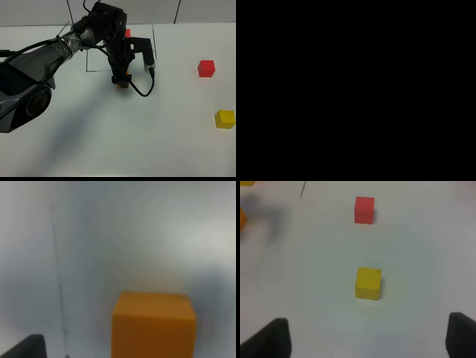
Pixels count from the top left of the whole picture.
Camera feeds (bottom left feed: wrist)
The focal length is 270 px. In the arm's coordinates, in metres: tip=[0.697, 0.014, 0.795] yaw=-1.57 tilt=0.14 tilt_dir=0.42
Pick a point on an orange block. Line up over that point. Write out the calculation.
Orange block: at (152, 335)
Where the gripper would land: (148, 338)
Offset right in the picture ≈ 0.002 m
Offset up in the picture ≈ 0.001 m
Picture right, in the arm's axes = (cos(yaw), sin(yaw)) = (cos(-1.57), sin(-1.57)) = (0.001, -1.000)
Picture up, in the arm's axes = (-sin(yaw), cos(yaw)) = (1.000, 0.001)
Move = offset right × picture right + offset up × picture up = 0.002 × (0.001, -1.000) + 0.001 × (1.000, 0.001) = (0.001, -0.002) m
Goal = tip + move = (0.697, 0.014) + (0.001, -0.002) = (0.698, 0.012) m
Distance to move = √(0.001² + (-0.002)²) = 0.002 m
Lined up before moving (within 0.02 m)? 0.002 < 0.02, so yes
